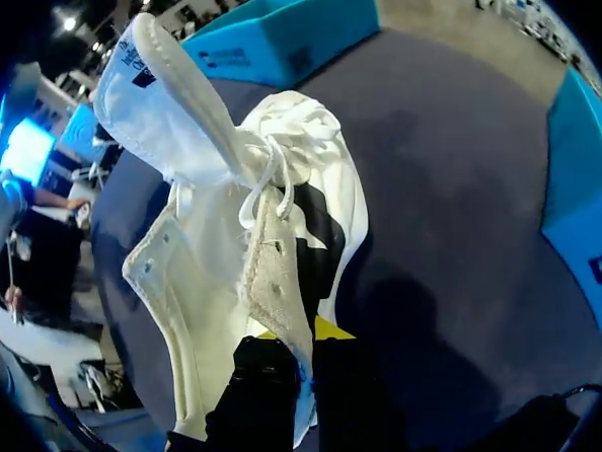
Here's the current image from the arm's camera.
> What distance separates the point at (474, 336) from the camera? (Unit: metres) Tell me briefly.
About 0.130 m from the camera.
> Where along the depth axis is the point at (410, 391), counting from the camera? (Unit: metres) Tell me briefly.
Looks like 0.134 m.
> What depth would a depth sensor at the camera report for the point at (461, 216)? (Unit: metres) Tell me briefly.
Close to 0.170 m.
> The point at (436, 102) — depth? (Unit: metres) Tell me briefly.
Somewhere near 0.216 m.
